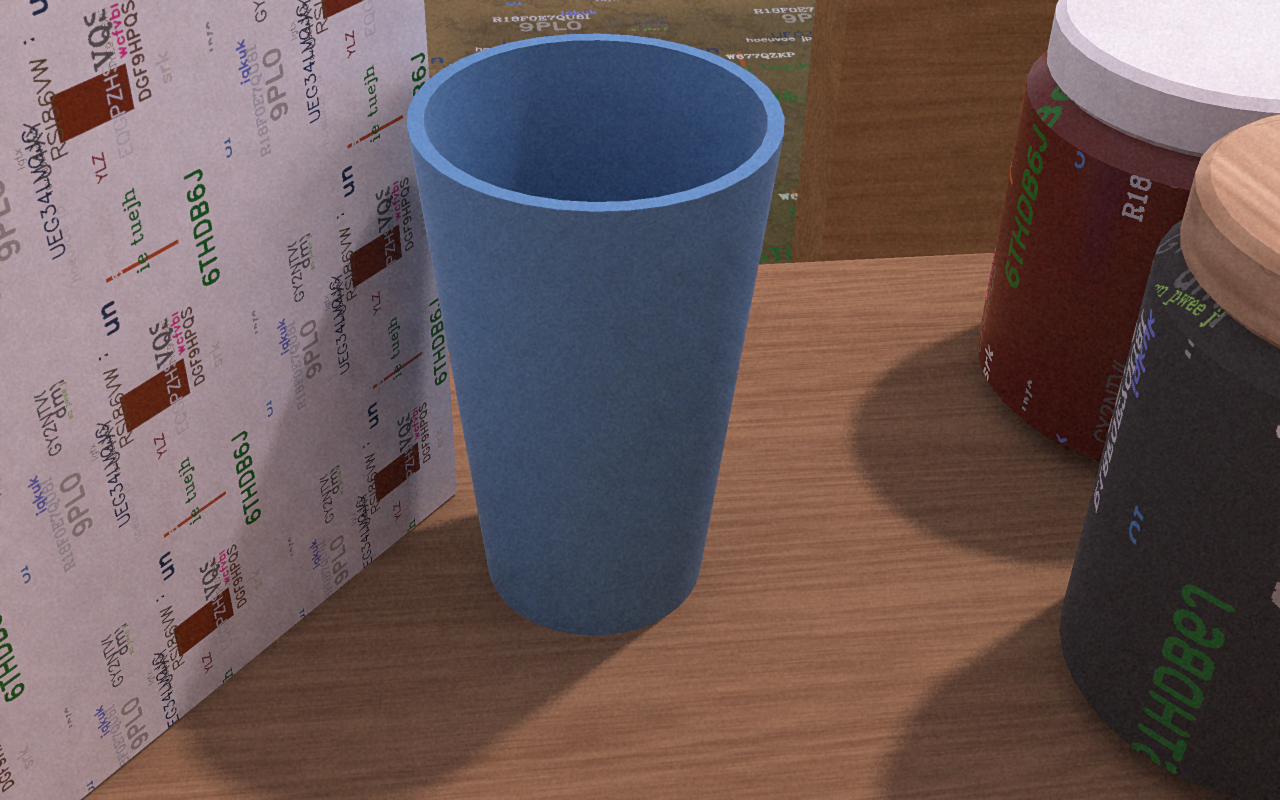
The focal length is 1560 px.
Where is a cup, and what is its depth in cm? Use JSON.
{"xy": [595, 304], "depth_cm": 26.8}
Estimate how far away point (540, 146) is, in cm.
31.5
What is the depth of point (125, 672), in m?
0.290
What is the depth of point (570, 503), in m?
0.302
